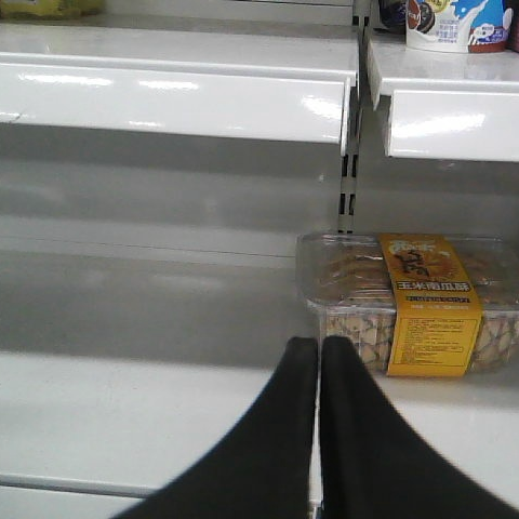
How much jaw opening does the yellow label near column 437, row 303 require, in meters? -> about 0.072 m
